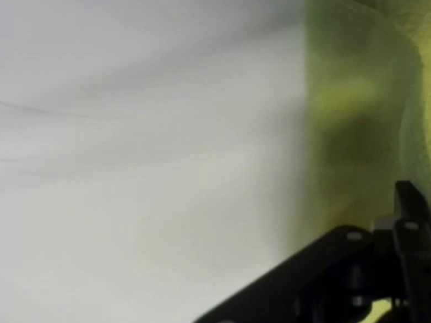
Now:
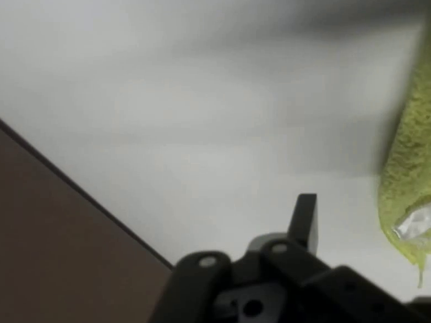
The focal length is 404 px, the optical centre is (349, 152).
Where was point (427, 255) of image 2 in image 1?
out of view
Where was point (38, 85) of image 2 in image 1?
out of view
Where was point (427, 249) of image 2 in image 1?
out of view
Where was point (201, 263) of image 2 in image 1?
on the gripper
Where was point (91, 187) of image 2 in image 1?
out of view
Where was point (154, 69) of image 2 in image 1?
out of view
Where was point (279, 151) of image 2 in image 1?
out of view
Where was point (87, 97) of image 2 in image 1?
out of view
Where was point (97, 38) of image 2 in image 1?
out of view
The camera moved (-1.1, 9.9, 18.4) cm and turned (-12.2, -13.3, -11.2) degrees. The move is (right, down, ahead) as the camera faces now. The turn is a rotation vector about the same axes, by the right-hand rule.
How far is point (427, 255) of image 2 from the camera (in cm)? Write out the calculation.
In image 1: out of view, so can't triangulate
Depth ≈ 25.5 cm
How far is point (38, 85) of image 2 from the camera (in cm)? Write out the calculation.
In image 1: out of view, so can't triangulate
Depth ≈ 18.8 cm
